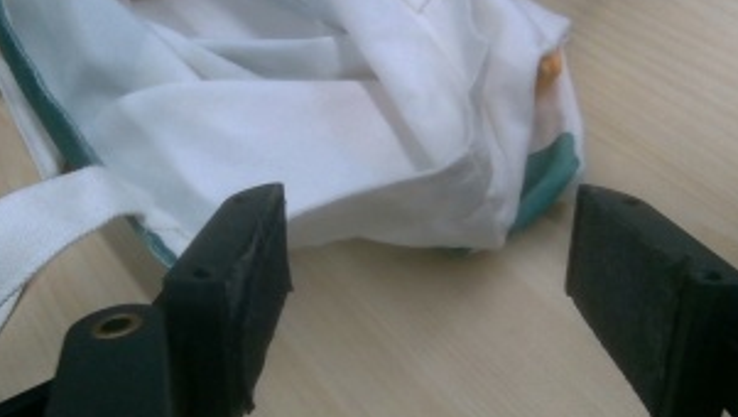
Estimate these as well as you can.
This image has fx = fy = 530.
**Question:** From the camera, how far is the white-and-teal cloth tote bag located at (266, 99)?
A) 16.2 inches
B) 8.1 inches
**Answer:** B

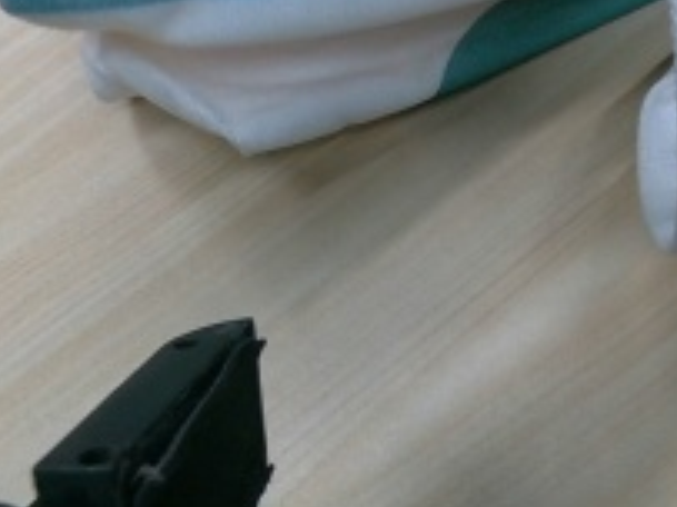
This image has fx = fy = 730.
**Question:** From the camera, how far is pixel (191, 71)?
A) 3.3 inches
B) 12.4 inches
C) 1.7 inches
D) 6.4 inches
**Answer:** D

